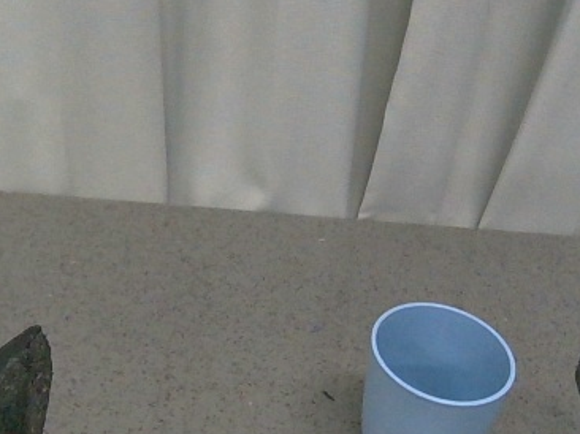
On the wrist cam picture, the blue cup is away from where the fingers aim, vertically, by 211 millimetres down.
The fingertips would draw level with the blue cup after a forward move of 223 millimetres.
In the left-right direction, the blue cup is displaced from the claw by 110 millimetres right.
